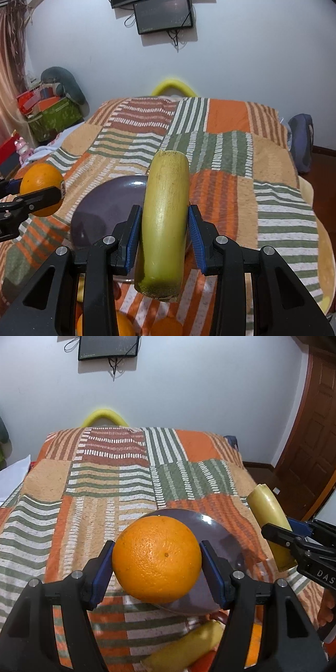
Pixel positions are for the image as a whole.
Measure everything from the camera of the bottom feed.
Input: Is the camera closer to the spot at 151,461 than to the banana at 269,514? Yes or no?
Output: no
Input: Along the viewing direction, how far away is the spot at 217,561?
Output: 8.6cm
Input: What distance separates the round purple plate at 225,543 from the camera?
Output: 26.2cm
